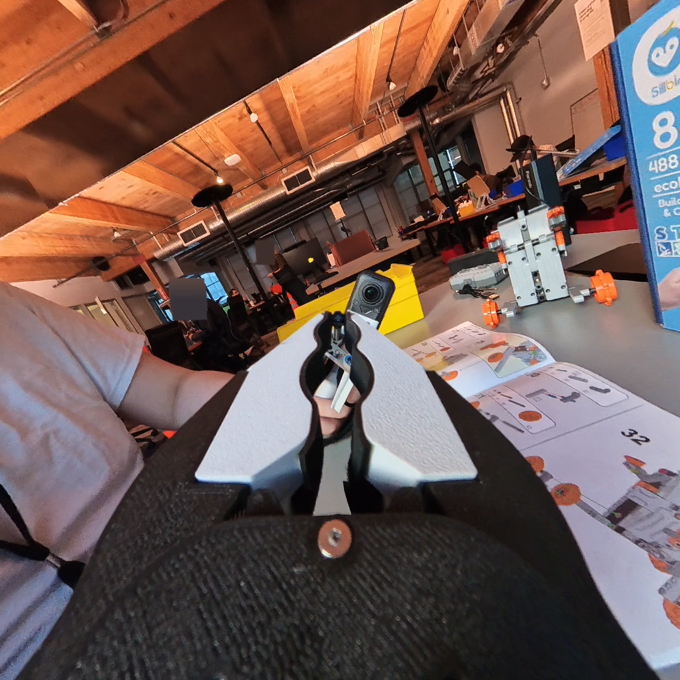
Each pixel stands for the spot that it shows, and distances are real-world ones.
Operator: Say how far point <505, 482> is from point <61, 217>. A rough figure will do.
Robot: It's about 6.0 meters.
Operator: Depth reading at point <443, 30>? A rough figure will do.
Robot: 4.2 meters from the camera.
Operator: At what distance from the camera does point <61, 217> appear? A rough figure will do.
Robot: 4.1 meters or so.
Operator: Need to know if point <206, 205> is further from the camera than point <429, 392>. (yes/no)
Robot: yes
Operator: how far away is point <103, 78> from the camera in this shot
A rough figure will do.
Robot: Point <103, 78> sits about 2.4 meters away.
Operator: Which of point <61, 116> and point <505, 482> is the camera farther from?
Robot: It would be point <61, 116>.
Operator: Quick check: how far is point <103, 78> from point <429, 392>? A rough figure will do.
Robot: Just about 3.8 meters.
